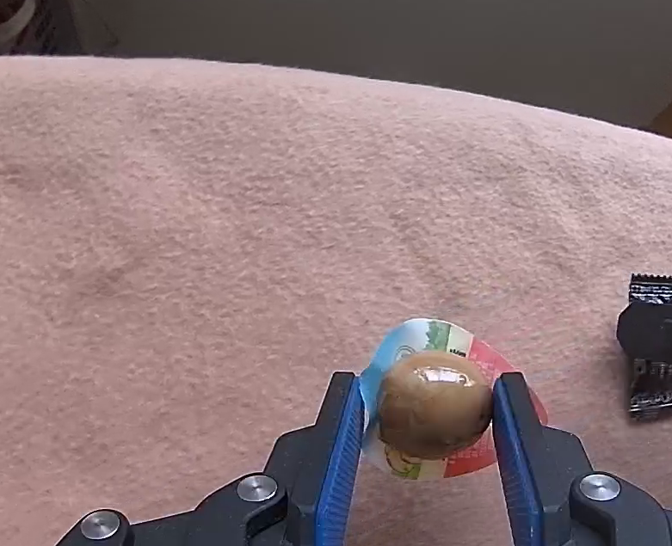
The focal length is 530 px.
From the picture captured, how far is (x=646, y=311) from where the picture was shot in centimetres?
14.9

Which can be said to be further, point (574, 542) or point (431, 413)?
point (431, 413)

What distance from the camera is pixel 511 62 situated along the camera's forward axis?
0.73 metres

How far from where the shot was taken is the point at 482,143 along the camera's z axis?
188 millimetres

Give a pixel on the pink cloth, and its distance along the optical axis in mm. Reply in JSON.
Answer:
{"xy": [94, 239], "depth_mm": 157}

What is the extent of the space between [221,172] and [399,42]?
62.8 cm

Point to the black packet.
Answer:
(657, 291)

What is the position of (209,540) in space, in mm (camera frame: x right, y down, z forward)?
(-20, 40, 71)

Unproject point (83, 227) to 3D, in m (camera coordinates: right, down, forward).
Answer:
(-0.083, -0.014, 0.157)

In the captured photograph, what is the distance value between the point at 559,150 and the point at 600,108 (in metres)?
0.76

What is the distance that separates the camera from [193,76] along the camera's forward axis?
0.18 m

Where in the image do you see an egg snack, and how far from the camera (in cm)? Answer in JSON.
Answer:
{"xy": [434, 411], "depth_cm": 11.2}

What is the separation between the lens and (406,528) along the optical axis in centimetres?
14.0

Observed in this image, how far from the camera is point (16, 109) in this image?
168 millimetres

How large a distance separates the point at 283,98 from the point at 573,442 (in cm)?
14.7

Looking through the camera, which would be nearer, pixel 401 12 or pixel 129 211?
pixel 129 211

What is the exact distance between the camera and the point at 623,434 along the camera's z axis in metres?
0.16

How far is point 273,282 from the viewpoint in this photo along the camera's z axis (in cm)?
16.0

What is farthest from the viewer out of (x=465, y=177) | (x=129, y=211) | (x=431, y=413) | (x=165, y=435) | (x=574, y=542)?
(x=465, y=177)

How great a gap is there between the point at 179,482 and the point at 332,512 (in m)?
0.07
